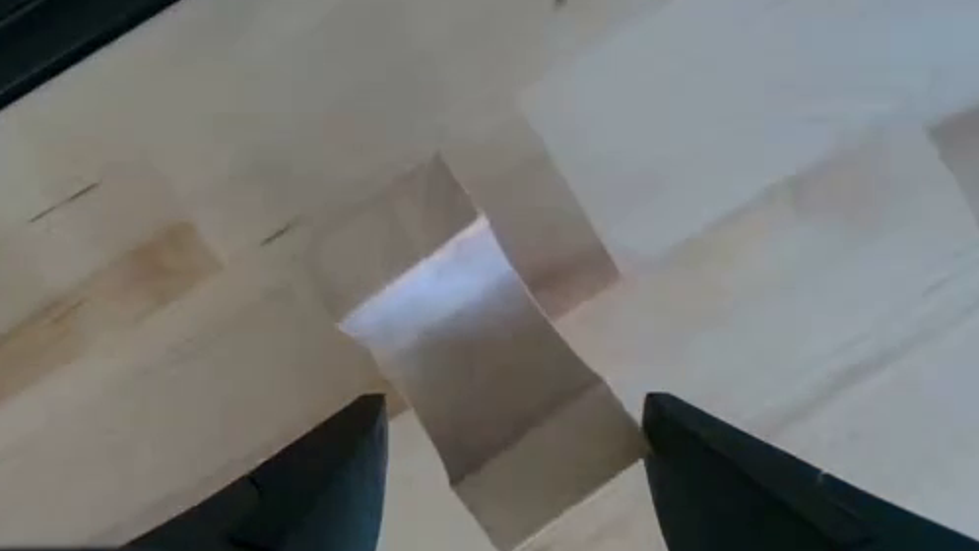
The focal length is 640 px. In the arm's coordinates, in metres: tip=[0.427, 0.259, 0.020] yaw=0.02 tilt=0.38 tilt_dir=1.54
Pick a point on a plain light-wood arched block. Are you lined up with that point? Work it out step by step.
Plain light-wood arched block: at (489, 380)
Going straight down, the gripper lands at: (522, 419)
Offset right in the image ~ -0.006 m
Offset up in the image ~ 0.007 m
Image right, in the arm's axes = (cos(yaw), sin(yaw)) = (cos(0.02), sin(0.02)) = (1.000, 0.020)
Image up, in the arm's axes = (-sin(yaw), cos(yaw)) = (-0.020, 1.000)
Move = offset right * image right + offset up * image up = -0.006 * (1.000, 0.020) + 0.007 * (-0.020, 1.000) = (-0.006, 0.007) m
Goal = tip + move = (0.427, 0.259) + (-0.006, 0.007) = (0.421, 0.266) m
Distance to move = sqrt((-0.006)**2 + 0.007**2) = 0.009 m
Lined up (within 0.02 m)? 0.009 < 0.02, so yes
